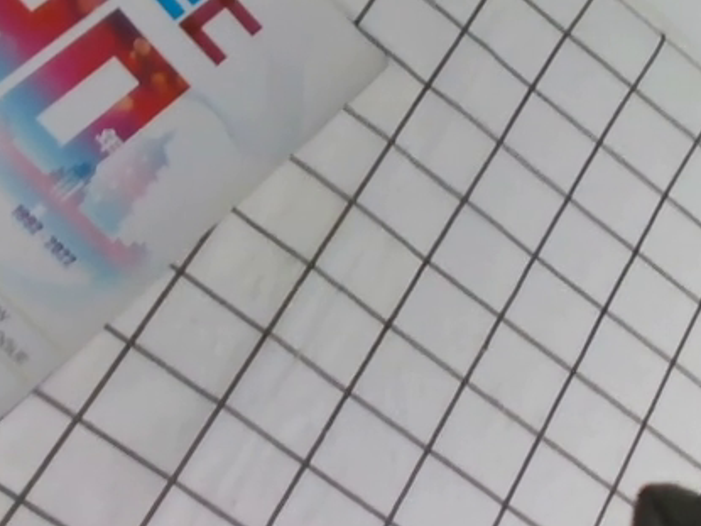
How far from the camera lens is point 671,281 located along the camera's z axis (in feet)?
1.818

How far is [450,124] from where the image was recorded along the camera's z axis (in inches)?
20.26

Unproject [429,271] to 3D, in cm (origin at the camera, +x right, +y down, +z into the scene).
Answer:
(3.8, 0.4, 49.7)

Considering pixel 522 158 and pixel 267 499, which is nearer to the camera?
pixel 267 499

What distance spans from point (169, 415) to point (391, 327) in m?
0.114

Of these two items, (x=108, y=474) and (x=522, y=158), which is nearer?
(x=108, y=474)

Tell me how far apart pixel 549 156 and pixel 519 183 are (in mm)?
24

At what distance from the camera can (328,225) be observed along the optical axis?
47.9cm

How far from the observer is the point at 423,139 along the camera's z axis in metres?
0.507

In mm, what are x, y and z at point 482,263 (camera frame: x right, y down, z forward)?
(65, 0, 510)

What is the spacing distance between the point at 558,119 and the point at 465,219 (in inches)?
3.14

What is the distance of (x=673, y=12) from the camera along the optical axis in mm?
562

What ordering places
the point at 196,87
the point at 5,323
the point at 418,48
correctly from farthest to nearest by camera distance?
the point at 418,48, the point at 196,87, the point at 5,323

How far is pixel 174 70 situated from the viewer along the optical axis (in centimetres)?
44.9

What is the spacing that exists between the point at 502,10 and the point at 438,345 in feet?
0.587

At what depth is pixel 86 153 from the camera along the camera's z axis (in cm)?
42.7

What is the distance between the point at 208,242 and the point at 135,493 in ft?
0.370

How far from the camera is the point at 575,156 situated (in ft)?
1.779

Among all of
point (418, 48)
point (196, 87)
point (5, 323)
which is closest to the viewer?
point (5, 323)

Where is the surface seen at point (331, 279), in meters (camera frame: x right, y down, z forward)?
(-0.009, 0.008, 0.475)

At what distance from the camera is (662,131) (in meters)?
0.568

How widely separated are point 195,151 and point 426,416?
0.164 meters

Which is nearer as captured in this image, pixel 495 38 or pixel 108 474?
pixel 108 474
